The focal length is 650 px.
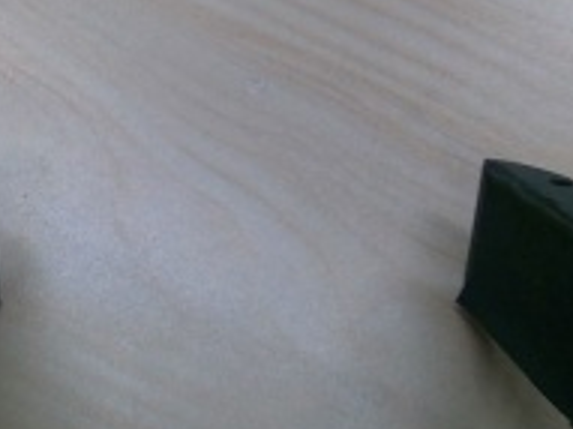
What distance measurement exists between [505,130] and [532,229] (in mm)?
45

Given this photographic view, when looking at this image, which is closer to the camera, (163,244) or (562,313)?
(562,313)

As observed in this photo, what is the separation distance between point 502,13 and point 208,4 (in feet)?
0.19

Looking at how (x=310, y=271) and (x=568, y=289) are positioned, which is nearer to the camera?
(x=568, y=289)

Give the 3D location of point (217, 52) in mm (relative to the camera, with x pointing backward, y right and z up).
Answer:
(-121, -13, 31)

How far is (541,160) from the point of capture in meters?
0.12

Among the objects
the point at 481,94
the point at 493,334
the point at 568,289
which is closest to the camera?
the point at 568,289

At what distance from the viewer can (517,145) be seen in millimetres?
123

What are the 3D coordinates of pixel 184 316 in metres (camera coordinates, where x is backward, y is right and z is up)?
(-0.102, -0.016, -0.016)

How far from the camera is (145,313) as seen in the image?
101 mm

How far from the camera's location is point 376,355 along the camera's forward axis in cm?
10.5

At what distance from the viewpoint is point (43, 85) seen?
0.372 ft

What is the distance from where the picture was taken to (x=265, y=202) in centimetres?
11.1

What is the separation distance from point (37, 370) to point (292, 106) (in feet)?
0.20

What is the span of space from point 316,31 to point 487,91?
0.108 feet

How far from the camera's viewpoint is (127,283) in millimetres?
103

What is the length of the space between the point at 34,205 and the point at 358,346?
0.186 feet

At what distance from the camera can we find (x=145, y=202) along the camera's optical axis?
108mm

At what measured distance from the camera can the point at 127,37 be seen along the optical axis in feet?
0.39

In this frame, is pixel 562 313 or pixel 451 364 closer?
pixel 562 313

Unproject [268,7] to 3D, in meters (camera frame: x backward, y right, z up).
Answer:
(-0.127, -0.004, 0.041)

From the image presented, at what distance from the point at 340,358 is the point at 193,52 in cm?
6.0

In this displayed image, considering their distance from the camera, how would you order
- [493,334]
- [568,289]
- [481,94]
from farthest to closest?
[481,94] > [493,334] > [568,289]
